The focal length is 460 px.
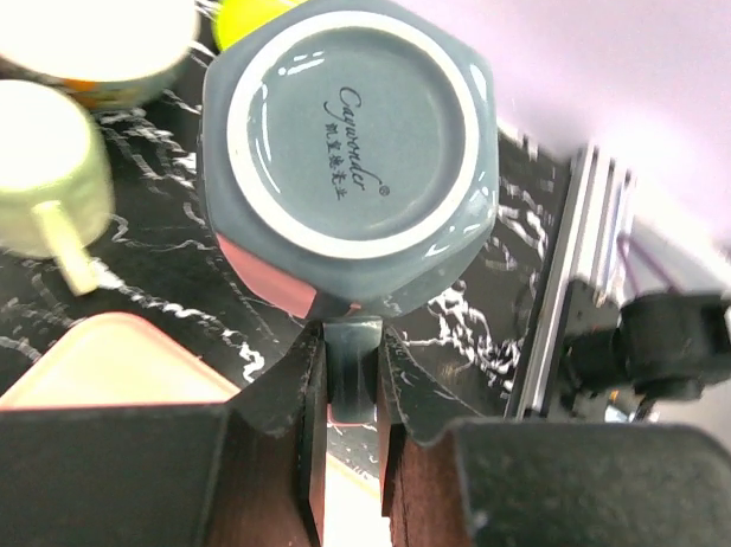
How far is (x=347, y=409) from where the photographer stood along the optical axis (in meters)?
0.125

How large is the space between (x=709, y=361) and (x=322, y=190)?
0.375 metres

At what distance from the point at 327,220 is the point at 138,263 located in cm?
31.6

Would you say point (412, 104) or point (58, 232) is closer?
point (412, 104)

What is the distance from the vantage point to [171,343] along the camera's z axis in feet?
1.081

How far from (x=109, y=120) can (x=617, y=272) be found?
0.564 meters

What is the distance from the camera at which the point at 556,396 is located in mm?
447

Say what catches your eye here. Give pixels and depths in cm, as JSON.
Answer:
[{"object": "grey mug", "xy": [350, 142], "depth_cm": 8.4}]

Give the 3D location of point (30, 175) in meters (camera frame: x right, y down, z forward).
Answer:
(-0.190, -0.055, 0.258)

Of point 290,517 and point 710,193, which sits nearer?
point 290,517

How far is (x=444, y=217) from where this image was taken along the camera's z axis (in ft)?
0.281

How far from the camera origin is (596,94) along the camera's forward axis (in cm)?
56.7

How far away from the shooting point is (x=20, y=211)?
0.266 metres

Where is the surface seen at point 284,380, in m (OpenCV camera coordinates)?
(-0.016, 0.022, 0.094)

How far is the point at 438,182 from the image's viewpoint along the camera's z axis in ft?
0.281

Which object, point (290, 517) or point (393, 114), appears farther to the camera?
point (393, 114)

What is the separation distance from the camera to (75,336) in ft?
1.017

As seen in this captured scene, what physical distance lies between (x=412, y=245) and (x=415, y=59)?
3.5cm
